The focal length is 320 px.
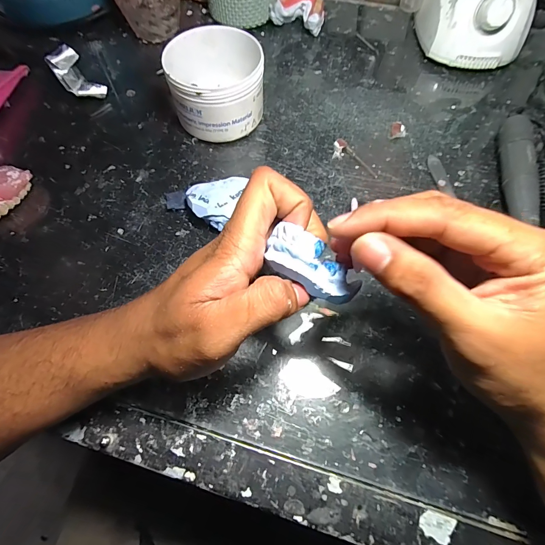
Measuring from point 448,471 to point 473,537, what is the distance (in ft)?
0.119

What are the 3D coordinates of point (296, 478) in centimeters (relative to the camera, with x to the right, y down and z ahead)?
(1.6, 13.5, 20.7)

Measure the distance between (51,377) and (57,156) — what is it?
249 millimetres

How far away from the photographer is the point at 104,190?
307 millimetres

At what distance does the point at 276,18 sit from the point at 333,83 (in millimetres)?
120

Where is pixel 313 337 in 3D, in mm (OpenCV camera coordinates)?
(31, 51, 248)

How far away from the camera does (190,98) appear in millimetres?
290

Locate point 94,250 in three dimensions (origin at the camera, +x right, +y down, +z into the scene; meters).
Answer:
(-0.154, -0.018, 0.278)

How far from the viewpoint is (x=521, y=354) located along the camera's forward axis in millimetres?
132

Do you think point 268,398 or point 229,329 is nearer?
point 229,329

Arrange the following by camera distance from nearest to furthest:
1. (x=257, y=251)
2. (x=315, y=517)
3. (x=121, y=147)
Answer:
(x=257, y=251) < (x=315, y=517) < (x=121, y=147)

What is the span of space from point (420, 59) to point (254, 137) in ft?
0.768

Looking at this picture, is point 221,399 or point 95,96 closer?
point 221,399

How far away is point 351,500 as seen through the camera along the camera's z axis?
0.662ft

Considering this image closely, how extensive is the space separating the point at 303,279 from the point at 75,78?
380 mm

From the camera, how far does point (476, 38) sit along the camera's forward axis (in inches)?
14.13

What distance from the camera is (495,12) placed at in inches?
13.28

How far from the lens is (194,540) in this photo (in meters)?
0.373

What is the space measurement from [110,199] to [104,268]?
7.3 cm

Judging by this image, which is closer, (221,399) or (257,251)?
(257,251)

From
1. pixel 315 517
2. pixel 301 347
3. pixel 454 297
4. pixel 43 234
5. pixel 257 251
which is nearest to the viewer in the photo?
pixel 454 297

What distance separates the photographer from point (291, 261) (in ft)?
0.535

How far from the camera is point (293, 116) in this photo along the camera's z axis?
356 millimetres
